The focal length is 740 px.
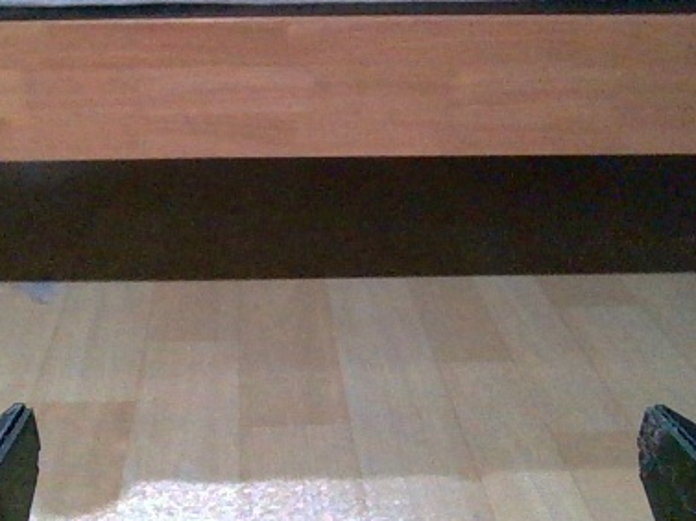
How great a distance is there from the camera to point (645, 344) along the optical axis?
41.28 inches

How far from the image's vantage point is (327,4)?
2.823ft

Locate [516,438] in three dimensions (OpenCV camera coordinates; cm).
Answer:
(19.6, 21.0, 88.7)

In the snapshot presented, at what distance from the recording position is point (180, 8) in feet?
2.77

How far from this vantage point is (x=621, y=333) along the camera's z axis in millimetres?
1070

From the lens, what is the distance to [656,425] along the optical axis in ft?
0.34

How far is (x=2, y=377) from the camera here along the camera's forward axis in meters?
0.91

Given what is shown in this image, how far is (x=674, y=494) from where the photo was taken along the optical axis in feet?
0.32

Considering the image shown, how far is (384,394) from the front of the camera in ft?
3.08

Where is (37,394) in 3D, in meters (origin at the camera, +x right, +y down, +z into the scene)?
(-0.390, 0.169, 0.889)

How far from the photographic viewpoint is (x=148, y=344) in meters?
0.99
